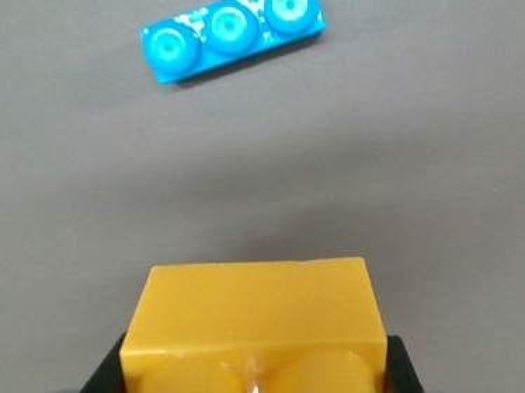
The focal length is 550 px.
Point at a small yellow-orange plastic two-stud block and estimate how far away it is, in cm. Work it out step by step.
Pixel: (243, 355)
Edge pixels: (122, 370), (383, 370)
Span in the image = 383 − 122 = 261 px
Real span ≈ 6.2 cm
Depth = focal length × real span / span in the image = 550 × 6.2 / 261 = 13.1 cm
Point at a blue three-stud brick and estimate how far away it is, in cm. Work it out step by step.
Pixel: (225, 32)
Edge pixels: (147, 58), (317, 1)
Span in the image = √((317 − 147)² + (58 − 1)²) = 179 px
Real span ≈ 8.9 cm
Depth = focal length × real span / span in the image = 550 × 8.9 / 179 = 27.3 cm
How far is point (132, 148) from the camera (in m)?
0.330
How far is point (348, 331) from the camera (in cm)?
13.0
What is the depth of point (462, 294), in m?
0.351
